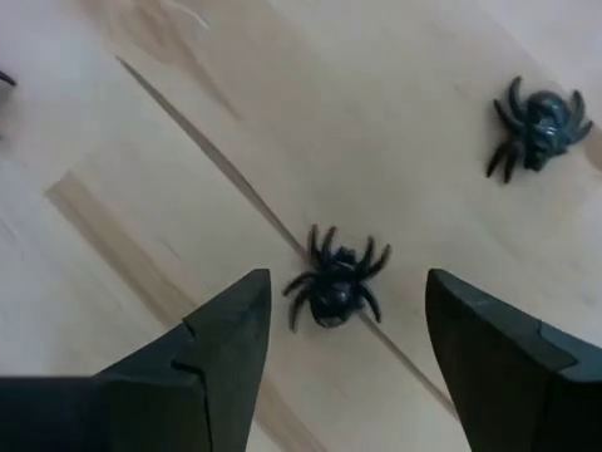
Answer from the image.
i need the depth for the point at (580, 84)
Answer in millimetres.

113 millimetres

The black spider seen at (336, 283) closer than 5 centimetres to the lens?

no

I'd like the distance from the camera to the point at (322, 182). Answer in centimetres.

12 centimetres

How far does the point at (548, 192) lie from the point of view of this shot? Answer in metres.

0.11 metres

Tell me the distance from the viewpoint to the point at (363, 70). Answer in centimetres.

12 centimetres

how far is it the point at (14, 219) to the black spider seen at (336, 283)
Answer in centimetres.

10 centimetres

